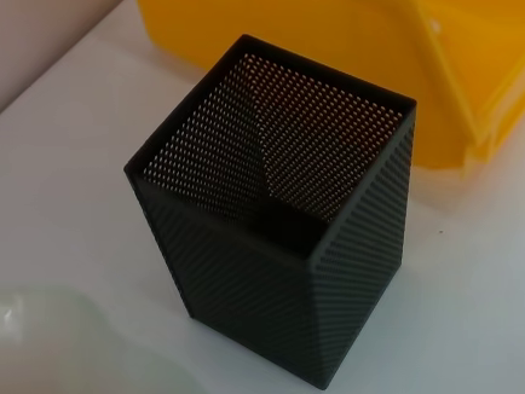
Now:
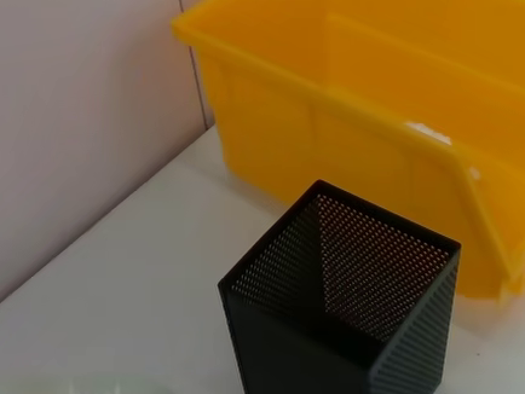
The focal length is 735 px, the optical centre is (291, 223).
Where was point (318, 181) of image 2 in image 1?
[243, 37]
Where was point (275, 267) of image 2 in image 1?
[198, 145]
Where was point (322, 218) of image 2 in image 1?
[253, 83]
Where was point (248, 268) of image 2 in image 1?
[163, 148]
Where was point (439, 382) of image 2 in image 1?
[399, 265]
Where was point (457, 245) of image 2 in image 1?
[412, 103]
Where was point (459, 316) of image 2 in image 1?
[419, 190]
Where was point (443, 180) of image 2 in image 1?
[394, 29]
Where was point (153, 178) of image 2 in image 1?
[65, 54]
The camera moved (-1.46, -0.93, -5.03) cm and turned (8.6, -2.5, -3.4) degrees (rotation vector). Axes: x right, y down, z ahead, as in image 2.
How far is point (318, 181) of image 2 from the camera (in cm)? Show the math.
Same point in image 1: (243, 37)
Lens distortion: small
With the camera's turn undone = (243, 37) rotated by (-8.6, 2.5, 3.4) degrees = (284, 150)
Disparity in x = 284 − 318 = -34 px
Pixels from centre = 284 − 291 = -7 px
Depth = (focal length × move right − pixels from centre × move ahead) / disparity = (735 × (-1.46) − (-7) × (-5.03)) / (-34) = (-1073.1 − 35.21) / (-34) = -1108.31 / (-34) = 32.6 cm
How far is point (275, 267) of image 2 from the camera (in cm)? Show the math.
Same point in image 1: (198, 145)
Lens distortion: small
With the camera's turn undone = (198, 145) rotated by (-8.6, 2.5, 3.4) degrees = (232, 251)
Disparity in x = 232 − 275 = -43 px
Pixels from centre = 232 − 291 = -59 px
Depth = (focal length × move right − pixels from centre × move ahead) / disparity = (735 × (-1.46) − (-59) × (-5.03)) / (-43) = (-1073.1 − 296.77) / (-43) = -1369.87 / (-43) = 31.9 cm
